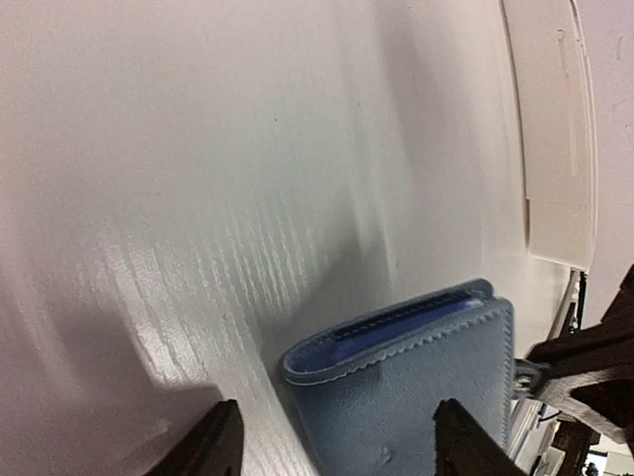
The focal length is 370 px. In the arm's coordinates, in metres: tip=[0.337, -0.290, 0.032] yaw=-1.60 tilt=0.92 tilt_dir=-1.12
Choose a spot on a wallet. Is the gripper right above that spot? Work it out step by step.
Wallet: at (370, 378)
Going straight down, the gripper lands at: (309, 409)
Offset right in the image ≈ 0.015 m
Offset up in the image ≈ 0.008 m
Image right, in the arm's axes = (cos(yaw), sin(yaw)) = (cos(-1.60), sin(-1.60)) = (-0.029, -1.000)
Image up, in the arm's axes = (-sin(yaw), cos(yaw)) = (1.000, -0.029)
Move = offset right · image right + offset up · image up = 0.015 · (-0.029, -1.000) + 0.008 · (1.000, -0.029) = (0.008, -0.015) m
New position = tip + move = (0.337, -0.290) + (0.008, -0.015) = (0.345, -0.305) m
Distance to move = √(0.008² + (-0.015)²) = 0.017 m
Lined up (within 0.02 m)? 0.017 < 0.02, so yes
